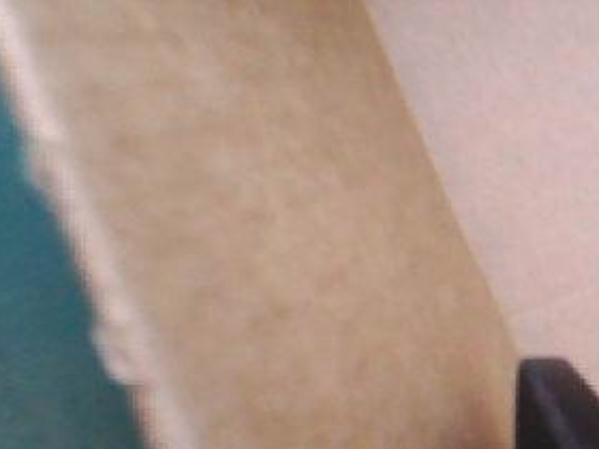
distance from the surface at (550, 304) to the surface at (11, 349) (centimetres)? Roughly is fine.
9 cm
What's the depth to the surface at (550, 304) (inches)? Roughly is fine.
7 in
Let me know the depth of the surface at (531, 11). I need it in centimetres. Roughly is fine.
17 cm
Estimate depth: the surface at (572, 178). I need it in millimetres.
166 mm
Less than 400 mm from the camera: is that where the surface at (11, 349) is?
yes
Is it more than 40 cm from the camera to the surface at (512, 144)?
no
